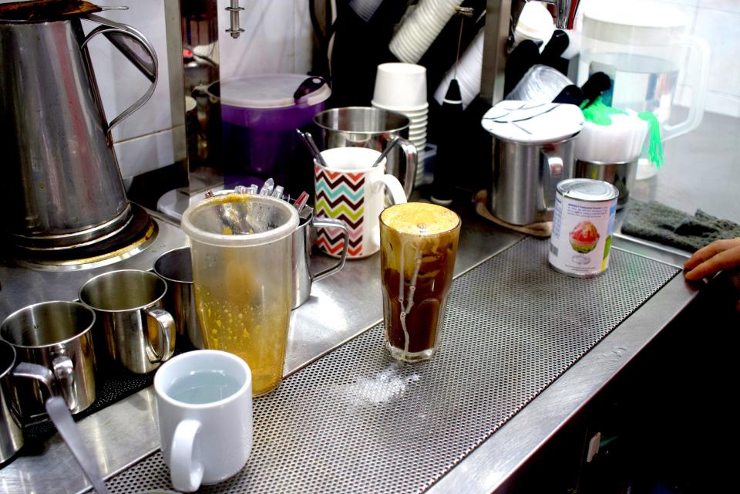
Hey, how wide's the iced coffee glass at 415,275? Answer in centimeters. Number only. 7
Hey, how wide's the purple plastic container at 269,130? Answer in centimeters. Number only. 14
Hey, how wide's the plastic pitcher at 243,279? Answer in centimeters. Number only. 10
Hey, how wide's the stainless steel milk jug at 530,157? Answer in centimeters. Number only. 10
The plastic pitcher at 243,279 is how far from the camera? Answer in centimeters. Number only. 113
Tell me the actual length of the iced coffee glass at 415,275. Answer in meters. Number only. 0.16
